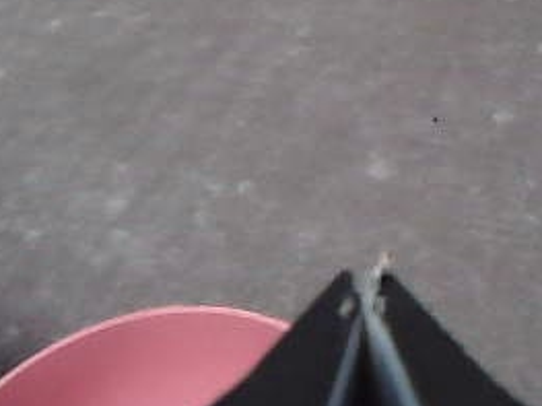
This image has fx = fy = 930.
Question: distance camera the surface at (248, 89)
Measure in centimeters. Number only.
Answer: 59.2

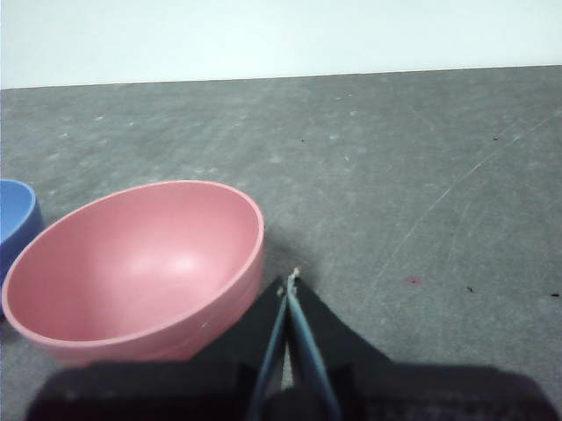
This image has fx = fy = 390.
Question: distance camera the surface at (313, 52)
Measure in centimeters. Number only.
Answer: 73.2

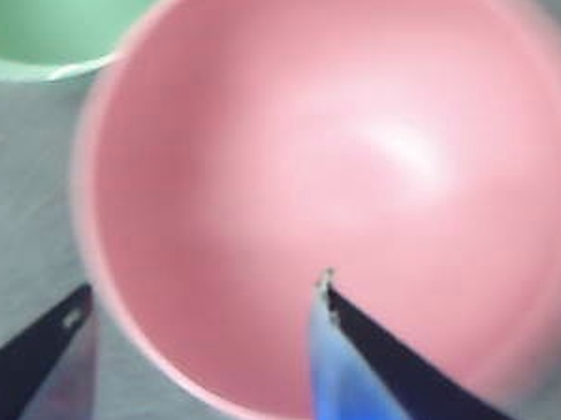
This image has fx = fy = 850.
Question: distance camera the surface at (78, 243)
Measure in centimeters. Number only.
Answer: 34.1

